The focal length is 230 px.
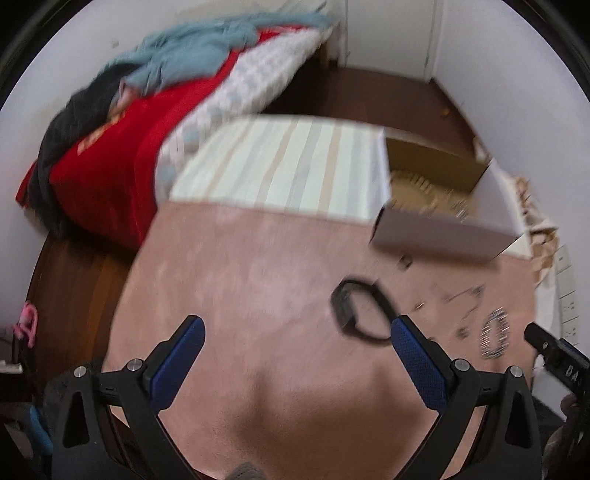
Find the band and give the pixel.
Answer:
(360, 314)

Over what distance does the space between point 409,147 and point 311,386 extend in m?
0.294

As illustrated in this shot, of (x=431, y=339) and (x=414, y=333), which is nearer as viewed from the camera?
(x=414, y=333)

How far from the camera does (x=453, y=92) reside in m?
1.149

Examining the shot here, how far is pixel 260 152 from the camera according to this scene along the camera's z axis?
1.084 ft

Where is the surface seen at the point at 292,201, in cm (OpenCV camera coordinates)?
(-0.5, -6.2, 28.0)

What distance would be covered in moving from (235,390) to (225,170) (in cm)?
29.4

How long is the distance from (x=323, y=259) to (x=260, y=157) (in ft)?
0.633

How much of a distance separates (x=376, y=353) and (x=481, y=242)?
169 mm

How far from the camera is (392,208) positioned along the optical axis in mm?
184

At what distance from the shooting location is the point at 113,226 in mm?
444

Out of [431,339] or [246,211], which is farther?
[246,211]

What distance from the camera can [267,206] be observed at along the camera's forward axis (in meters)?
0.279

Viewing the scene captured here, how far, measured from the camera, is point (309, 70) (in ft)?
5.142

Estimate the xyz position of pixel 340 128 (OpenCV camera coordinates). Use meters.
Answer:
(0.076, -0.214, 0.352)

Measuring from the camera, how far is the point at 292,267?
0.788 feet

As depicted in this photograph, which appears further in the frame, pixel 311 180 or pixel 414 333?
pixel 311 180

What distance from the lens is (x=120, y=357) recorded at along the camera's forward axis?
0.639ft
